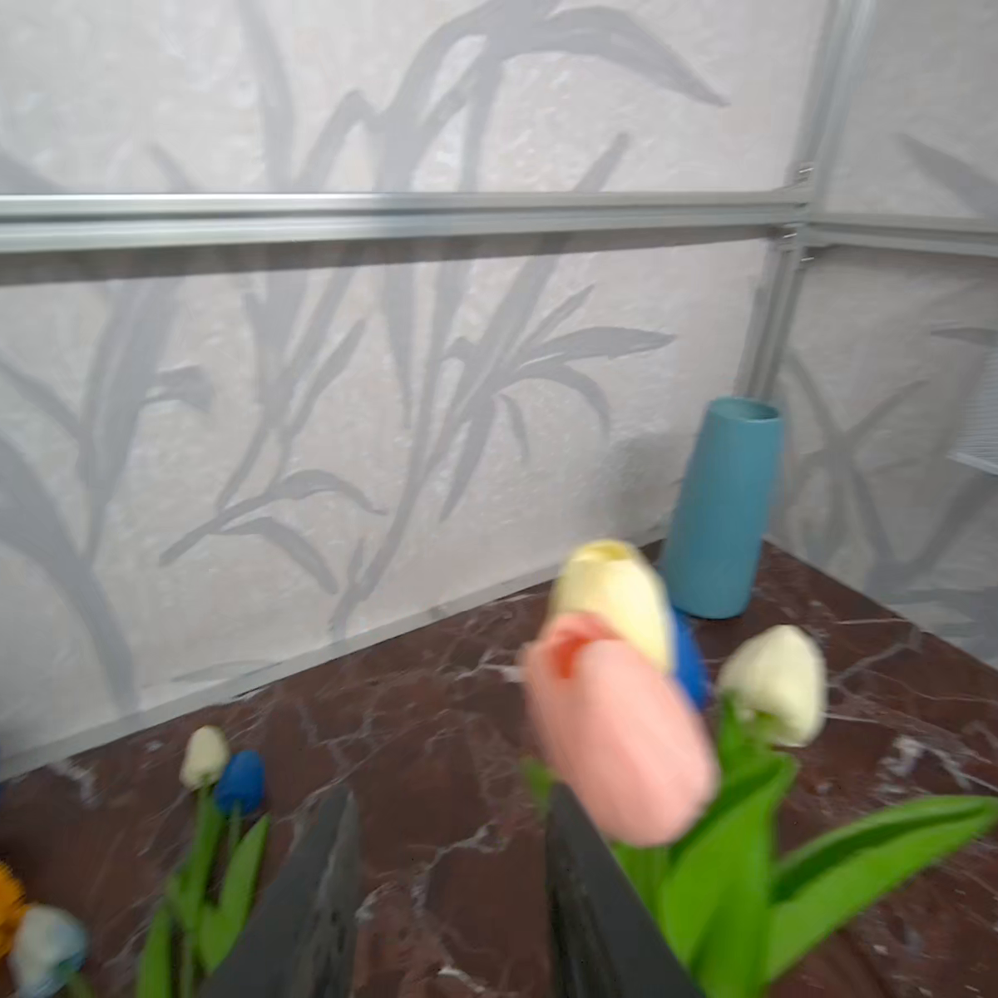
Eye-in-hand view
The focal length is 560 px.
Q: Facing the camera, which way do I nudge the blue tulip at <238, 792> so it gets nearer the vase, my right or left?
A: Left
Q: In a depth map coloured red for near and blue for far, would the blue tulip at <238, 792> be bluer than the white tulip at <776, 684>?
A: Yes
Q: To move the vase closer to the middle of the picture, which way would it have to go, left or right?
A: Left
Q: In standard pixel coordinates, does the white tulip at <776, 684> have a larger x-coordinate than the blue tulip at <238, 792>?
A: Yes
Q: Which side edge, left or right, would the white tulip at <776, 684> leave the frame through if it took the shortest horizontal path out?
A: Right
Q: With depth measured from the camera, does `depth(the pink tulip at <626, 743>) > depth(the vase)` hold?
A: No
